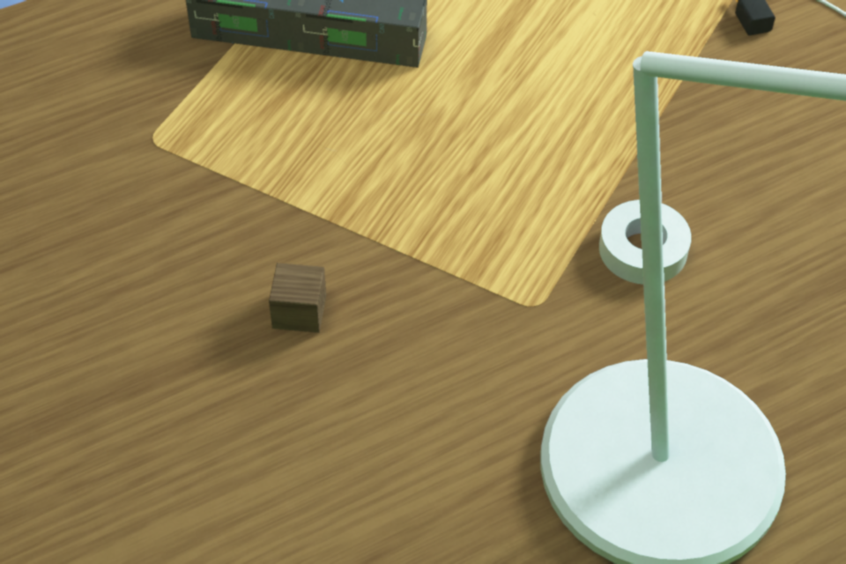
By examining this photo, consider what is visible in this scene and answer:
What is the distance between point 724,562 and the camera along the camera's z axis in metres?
0.94

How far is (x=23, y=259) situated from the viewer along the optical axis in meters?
1.10

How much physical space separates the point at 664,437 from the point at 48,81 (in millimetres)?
599

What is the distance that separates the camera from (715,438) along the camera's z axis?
991 millimetres

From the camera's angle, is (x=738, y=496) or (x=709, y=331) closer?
(x=738, y=496)

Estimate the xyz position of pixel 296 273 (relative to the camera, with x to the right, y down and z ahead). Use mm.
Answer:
(-91, -6, 1053)

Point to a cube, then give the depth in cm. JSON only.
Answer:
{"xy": [298, 297], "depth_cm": 104.0}

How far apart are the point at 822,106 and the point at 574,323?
1.028 feet

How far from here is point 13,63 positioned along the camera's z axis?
1.23 m

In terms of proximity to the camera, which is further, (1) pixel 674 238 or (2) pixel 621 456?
(1) pixel 674 238

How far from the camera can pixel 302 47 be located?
123.5 centimetres

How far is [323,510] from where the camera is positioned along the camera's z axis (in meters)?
0.97

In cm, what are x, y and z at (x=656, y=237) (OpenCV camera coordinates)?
(13.0, -2.5, 82.0)

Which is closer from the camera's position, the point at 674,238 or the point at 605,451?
the point at 605,451

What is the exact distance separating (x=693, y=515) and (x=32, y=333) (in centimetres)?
48.5

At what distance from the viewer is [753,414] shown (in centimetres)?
100.3

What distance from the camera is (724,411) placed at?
1.00m

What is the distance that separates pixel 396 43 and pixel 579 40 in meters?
0.16
